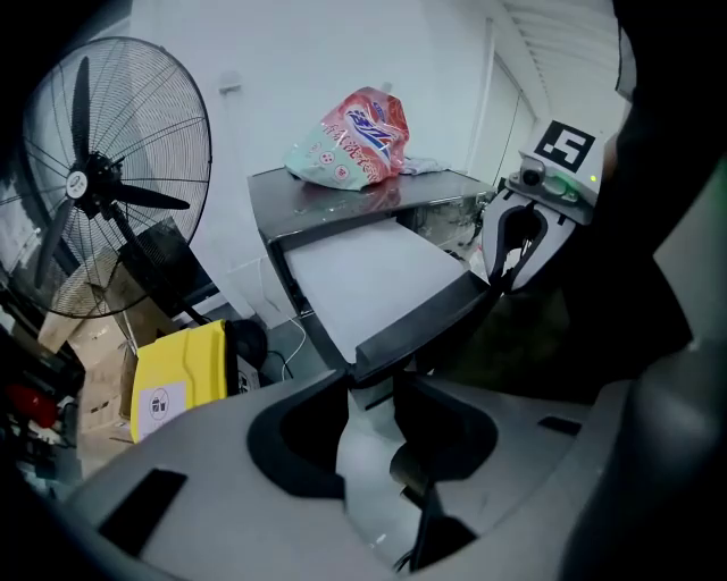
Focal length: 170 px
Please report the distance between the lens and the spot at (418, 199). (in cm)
Along the camera's viewing axis, the spot at (418, 199) is 24.4 centimetres out.
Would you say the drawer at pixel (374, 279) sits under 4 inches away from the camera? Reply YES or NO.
NO
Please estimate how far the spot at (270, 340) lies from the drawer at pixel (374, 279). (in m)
distance from the spot at (270, 340) to the drawer at pixel (374, 279) is roughly 1.029 metres
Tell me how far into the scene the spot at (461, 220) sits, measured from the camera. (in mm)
Looking through the camera, the spot at (461, 220) is about 325 millimetres away.
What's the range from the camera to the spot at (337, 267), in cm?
Looking through the camera, the spot at (337, 267) is about 16.9 centimetres away.
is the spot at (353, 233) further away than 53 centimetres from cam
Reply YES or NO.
NO
